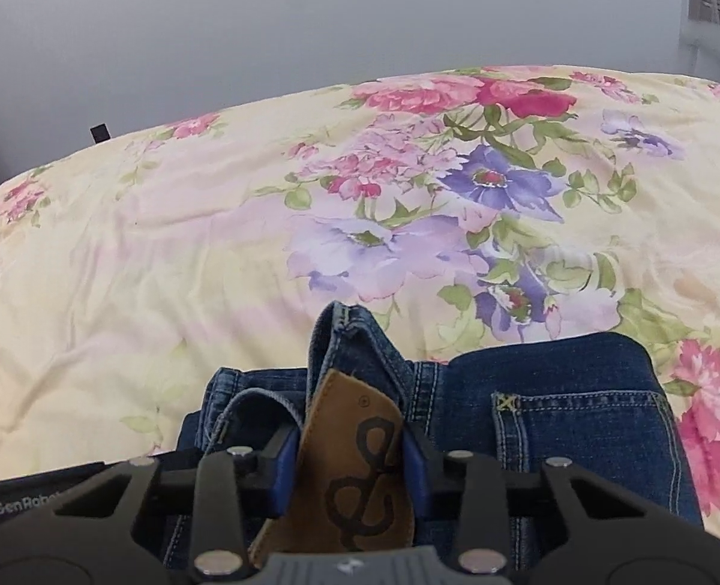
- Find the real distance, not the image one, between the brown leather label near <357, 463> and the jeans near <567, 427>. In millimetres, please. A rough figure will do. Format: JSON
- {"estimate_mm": 121}
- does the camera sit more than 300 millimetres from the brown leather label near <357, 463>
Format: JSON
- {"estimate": false}
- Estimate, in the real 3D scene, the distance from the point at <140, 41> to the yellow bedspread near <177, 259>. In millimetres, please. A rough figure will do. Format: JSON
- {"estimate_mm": 1538}
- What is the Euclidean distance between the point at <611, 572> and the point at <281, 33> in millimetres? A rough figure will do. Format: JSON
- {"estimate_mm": 1684}
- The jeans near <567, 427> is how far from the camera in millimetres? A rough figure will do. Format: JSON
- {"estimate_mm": 192}
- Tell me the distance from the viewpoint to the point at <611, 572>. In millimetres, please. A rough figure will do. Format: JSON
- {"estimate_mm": 47}
